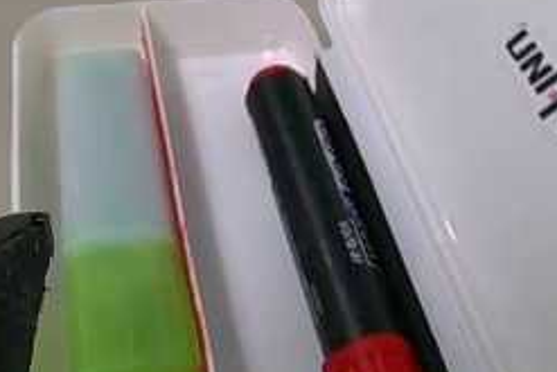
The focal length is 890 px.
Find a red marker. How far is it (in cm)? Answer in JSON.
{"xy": [373, 370], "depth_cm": 18.0}
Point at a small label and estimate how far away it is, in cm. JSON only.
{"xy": [533, 66], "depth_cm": 19.3}
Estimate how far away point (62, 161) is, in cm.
23.3
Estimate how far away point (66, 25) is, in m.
0.262
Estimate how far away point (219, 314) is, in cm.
20.6
